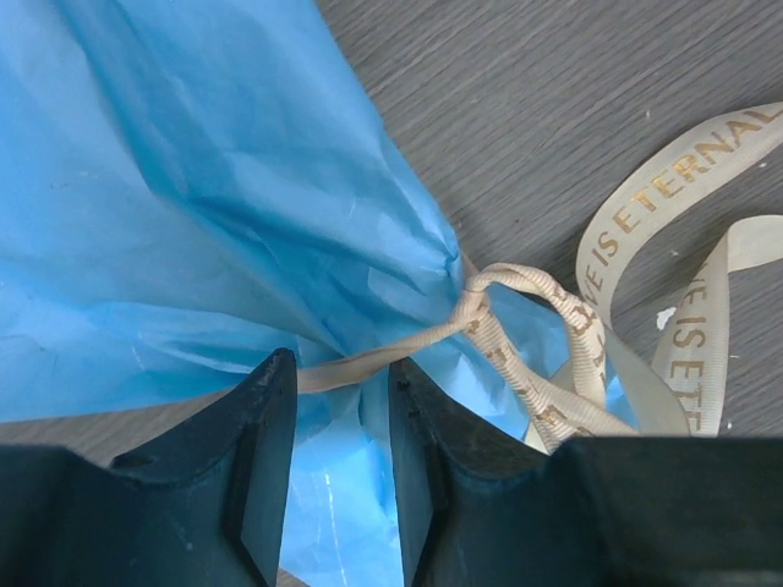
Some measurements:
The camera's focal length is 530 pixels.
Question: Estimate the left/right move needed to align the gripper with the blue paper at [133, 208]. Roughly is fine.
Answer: Left: 7 cm

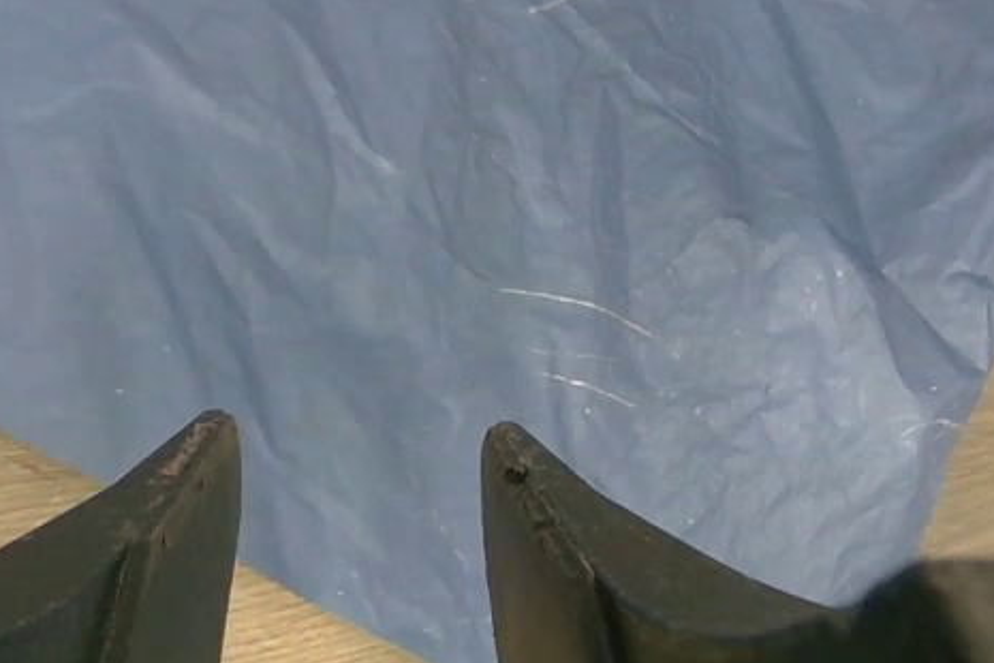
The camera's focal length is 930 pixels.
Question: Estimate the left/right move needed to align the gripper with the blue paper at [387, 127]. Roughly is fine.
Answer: Right: 1 cm

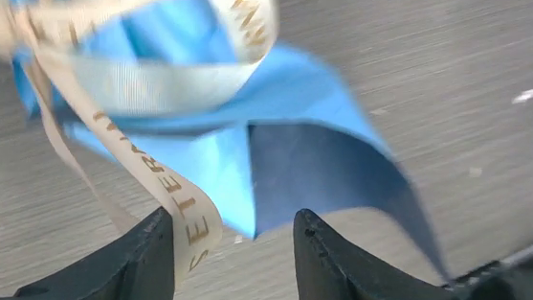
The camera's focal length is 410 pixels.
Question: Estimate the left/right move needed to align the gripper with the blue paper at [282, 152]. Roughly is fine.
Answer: Right: 3 cm

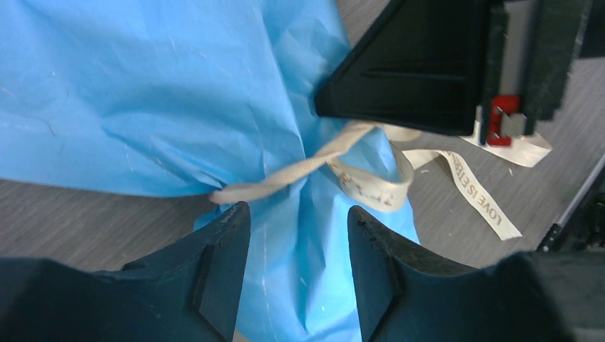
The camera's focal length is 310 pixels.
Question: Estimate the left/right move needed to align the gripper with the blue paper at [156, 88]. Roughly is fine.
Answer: Left: 6 cm

